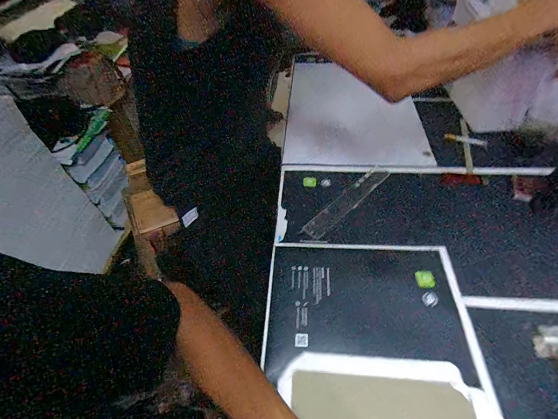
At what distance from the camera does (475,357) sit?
15.55 inches

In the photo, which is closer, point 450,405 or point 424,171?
point 450,405

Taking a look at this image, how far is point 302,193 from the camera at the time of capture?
1.998 feet

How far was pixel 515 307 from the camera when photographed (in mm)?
432

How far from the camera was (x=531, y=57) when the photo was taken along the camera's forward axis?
607 millimetres

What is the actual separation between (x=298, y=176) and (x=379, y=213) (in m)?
0.183

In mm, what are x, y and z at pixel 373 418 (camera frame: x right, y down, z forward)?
(115, 253, 370)

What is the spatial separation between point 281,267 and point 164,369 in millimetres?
216

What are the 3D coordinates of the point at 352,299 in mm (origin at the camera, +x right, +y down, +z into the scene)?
(111, 135, 460)

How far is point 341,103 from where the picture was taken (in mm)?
742

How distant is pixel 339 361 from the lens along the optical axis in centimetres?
39.9

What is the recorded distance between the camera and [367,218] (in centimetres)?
55.3

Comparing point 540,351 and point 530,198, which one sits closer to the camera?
point 540,351

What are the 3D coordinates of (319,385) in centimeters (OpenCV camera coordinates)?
(5.2, 22.2, 38.5)

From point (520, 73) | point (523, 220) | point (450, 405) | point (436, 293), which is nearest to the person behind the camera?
point (450, 405)

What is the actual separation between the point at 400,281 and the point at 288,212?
225mm

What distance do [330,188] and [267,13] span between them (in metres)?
0.354

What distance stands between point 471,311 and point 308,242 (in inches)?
10.17

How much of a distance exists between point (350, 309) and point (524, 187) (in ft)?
1.374

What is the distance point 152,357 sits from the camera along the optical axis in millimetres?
396

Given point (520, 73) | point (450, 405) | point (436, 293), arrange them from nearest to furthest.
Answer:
point (450, 405) → point (436, 293) → point (520, 73)

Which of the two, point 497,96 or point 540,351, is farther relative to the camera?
point 497,96

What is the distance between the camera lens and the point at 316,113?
760 millimetres
